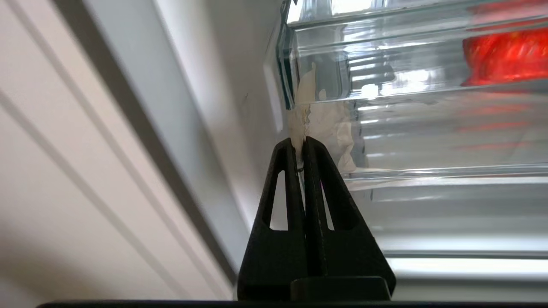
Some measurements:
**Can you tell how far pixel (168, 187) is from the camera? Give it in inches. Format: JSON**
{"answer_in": 8.5}

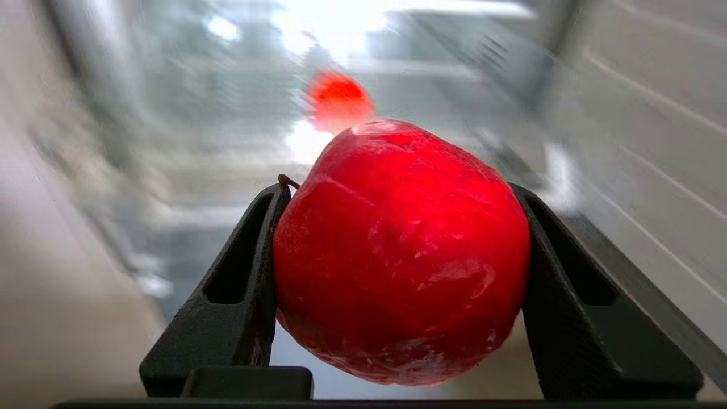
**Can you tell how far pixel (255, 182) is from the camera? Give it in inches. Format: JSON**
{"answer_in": 19.7}

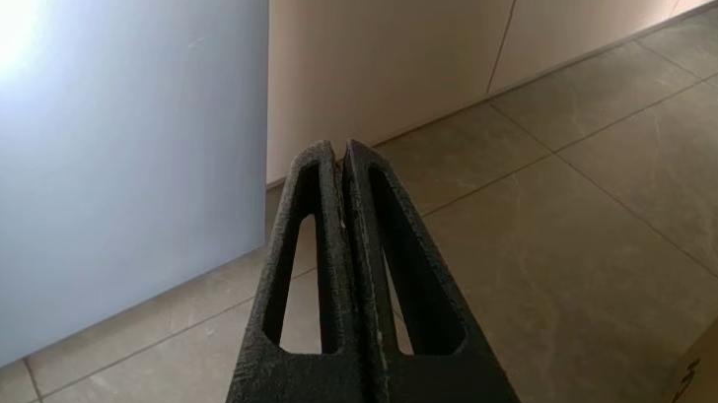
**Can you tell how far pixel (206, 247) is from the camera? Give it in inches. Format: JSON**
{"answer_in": 43.7}

